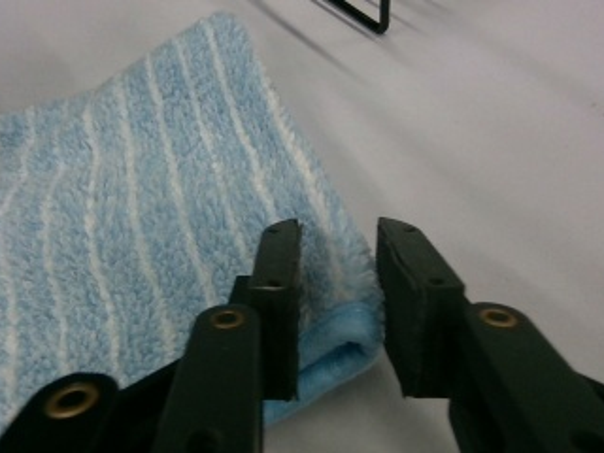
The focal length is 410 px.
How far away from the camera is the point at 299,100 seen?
0.576 feet

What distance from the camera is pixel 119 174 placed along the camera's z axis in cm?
14.6

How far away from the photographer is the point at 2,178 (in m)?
0.157

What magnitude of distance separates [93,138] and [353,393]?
135 millimetres

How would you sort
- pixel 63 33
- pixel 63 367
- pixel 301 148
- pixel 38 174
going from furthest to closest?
pixel 63 33
pixel 38 174
pixel 301 148
pixel 63 367

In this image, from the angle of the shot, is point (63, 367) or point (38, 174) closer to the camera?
point (63, 367)

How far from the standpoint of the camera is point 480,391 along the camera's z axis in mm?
62

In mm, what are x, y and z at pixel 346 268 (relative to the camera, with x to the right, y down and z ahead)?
(10, 10, 96)

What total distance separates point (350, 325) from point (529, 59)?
15.0 centimetres

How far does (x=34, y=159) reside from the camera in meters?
0.161

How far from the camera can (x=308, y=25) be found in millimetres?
199

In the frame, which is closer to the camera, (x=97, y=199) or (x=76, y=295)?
(x=76, y=295)

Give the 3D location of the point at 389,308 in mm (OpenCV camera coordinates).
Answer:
(19, 18, 88)

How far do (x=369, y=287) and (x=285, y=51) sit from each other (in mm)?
139

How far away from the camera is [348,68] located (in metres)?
0.181

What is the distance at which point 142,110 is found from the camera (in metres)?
0.161

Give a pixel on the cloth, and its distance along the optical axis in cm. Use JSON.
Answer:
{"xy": [93, 216], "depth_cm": 13.6}

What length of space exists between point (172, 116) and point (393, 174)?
0.085 meters
